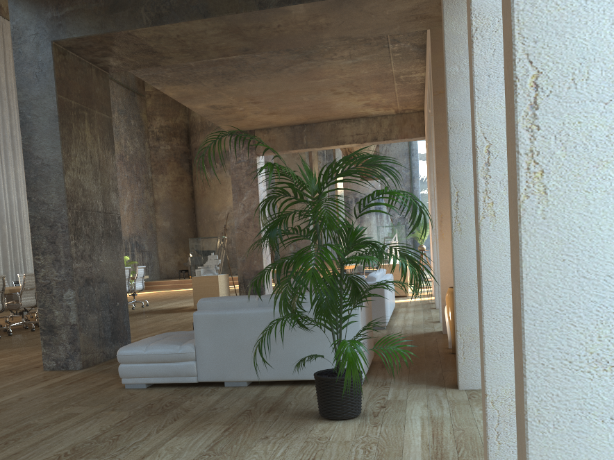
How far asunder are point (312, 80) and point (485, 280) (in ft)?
27.5

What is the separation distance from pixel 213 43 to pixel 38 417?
163 inches

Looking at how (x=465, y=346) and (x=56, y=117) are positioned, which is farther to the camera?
(x=56, y=117)

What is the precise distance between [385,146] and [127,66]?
1339cm

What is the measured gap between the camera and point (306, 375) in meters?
4.67

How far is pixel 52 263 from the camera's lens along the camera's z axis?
6130 millimetres

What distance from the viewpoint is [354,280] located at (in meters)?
3.95

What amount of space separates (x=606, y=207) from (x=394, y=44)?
25.8ft

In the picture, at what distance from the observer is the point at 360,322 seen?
181 inches

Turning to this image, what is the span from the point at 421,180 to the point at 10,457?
41.2 meters

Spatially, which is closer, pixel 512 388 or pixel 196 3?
pixel 512 388

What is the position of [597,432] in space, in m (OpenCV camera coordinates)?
(0.68, 0.47, 1.39)

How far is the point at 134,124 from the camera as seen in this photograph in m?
27.5

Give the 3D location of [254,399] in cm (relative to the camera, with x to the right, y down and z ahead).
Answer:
(-38, 122, 428)

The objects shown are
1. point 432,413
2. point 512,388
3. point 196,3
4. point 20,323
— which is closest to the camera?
point 512,388

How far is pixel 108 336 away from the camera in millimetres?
6638

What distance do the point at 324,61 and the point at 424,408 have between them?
666 cm

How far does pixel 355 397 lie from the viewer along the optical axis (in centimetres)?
364

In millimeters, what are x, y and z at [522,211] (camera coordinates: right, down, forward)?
(498, -39, 1440)

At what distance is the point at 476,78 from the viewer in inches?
95.1

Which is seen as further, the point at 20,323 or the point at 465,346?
the point at 20,323

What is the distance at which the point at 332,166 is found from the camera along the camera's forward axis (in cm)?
393

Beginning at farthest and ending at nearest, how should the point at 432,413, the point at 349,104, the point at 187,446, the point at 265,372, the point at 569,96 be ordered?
the point at 349,104
the point at 265,372
the point at 432,413
the point at 187,446
the point at 569,96
